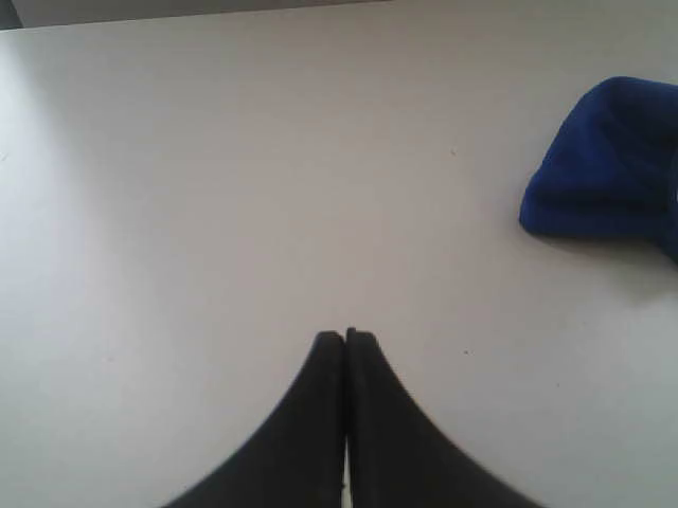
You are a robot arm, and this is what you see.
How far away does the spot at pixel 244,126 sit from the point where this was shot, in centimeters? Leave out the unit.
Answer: 45.3
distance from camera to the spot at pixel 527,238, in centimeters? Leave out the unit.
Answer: 32.6
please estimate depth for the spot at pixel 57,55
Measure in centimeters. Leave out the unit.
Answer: 59.5
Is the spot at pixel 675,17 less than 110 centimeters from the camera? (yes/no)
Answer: yes
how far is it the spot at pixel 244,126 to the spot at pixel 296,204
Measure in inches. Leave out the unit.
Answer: 5.0
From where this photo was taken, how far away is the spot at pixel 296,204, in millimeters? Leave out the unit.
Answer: 362
